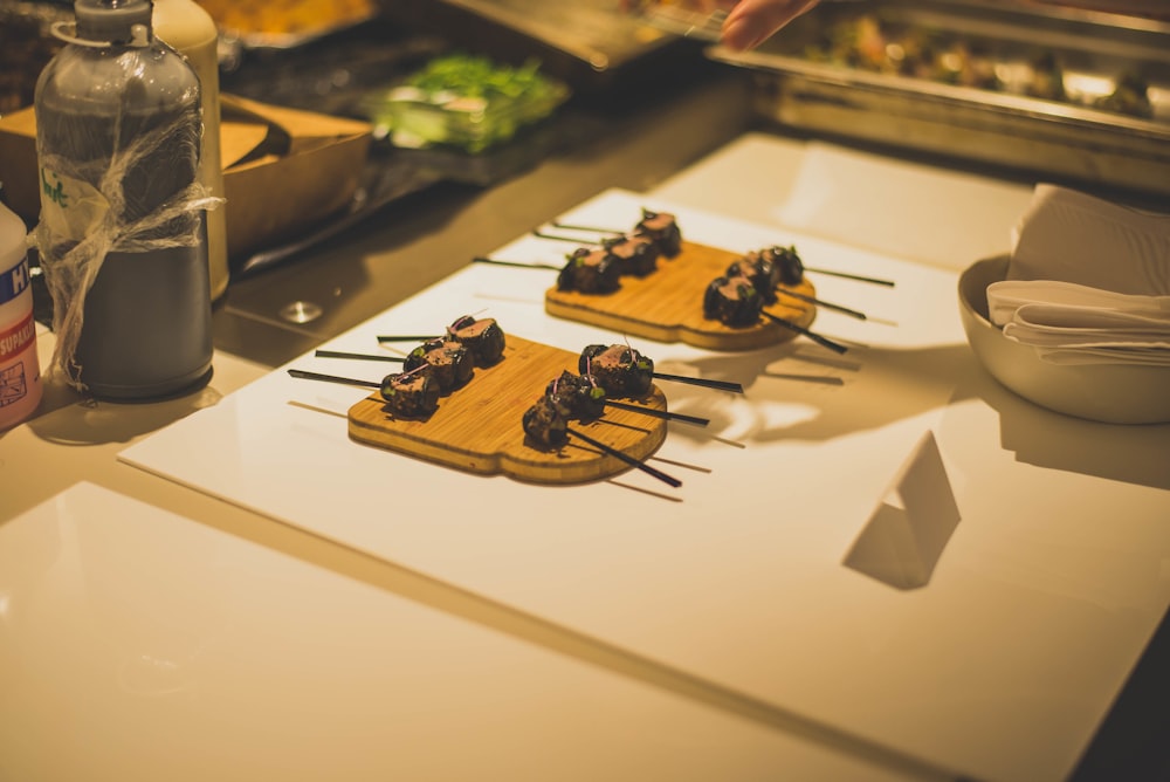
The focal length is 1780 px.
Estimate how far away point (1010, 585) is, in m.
0.951
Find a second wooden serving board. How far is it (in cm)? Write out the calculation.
Location: (501, 429)
Edges: (349, 419), (665, 429)
Apparent span = √((665 - 349)² + (429 - 419)²) = 316 px
Real span ≈ 18.4 cm
Distance from the camera = focal length · real span / apparent span = 1780 · 18.4 / 316 = 103.6 cm
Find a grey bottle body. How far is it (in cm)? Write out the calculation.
Location: (133, 280)
Edges: (112, 45), (155, 396)
Apparent span = √((155 - 112)² + (396 - 45)²) = 354 px
Real span ≈ 20.2 cm
Distance from the camera = focal length · real span / apparent span = 1780 · 20.2 / 354 = 101.6 cm
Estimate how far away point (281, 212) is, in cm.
127.4
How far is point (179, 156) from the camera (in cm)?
101.4
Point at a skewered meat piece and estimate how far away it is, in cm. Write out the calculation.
Location: (618, 370)
Edges: (580, 356), (652, 382)
Apparent span = √((652 - 580)² + (382 - 356)²) = 77 px
Real span ≈ 4.6 cm
Distance from the camera = focal length · real span / apparent span = 1780 · 4.6 / 77 = 106.3 cm
